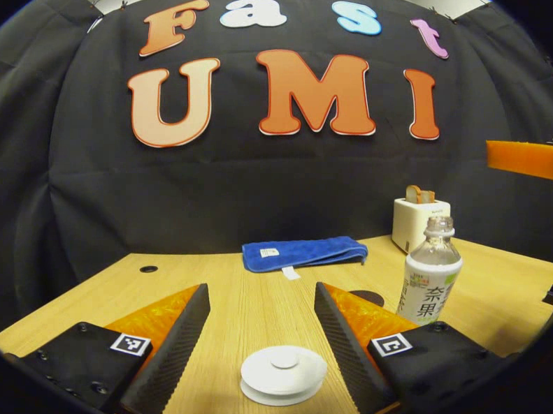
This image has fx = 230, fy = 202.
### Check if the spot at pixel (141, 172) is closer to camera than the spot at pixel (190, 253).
yes

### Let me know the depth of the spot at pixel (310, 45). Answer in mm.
546

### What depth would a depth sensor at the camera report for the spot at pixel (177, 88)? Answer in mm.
564

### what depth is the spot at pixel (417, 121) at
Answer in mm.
609

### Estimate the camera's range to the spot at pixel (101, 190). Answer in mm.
579

